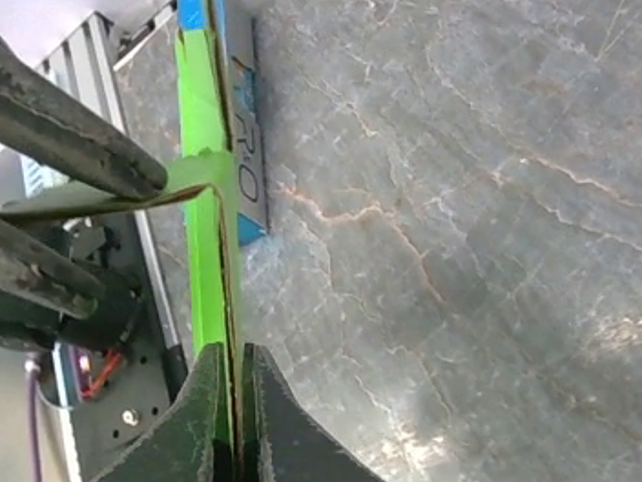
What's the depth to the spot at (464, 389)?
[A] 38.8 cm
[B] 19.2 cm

A

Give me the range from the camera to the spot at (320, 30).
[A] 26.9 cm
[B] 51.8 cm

B

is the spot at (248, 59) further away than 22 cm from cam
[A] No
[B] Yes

B

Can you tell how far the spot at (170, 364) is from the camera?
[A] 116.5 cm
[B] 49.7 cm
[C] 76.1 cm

B

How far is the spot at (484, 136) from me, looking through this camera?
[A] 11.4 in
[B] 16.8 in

B

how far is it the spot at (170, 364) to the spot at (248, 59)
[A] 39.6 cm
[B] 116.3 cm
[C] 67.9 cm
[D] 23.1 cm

D

